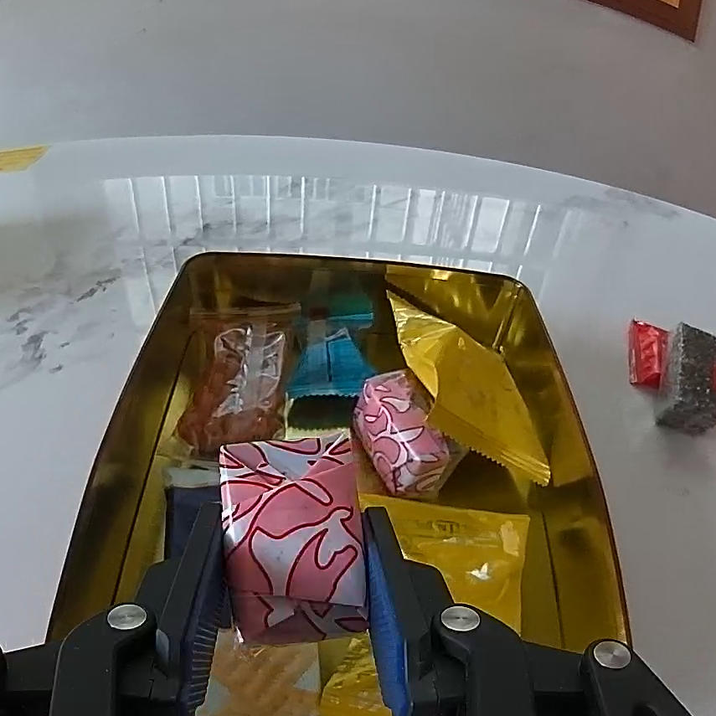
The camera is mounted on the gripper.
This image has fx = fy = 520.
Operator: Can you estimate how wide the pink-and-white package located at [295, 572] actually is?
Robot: Around 28 millimeters.
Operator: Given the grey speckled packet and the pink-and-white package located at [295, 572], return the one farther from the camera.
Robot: The grey speckled packet.
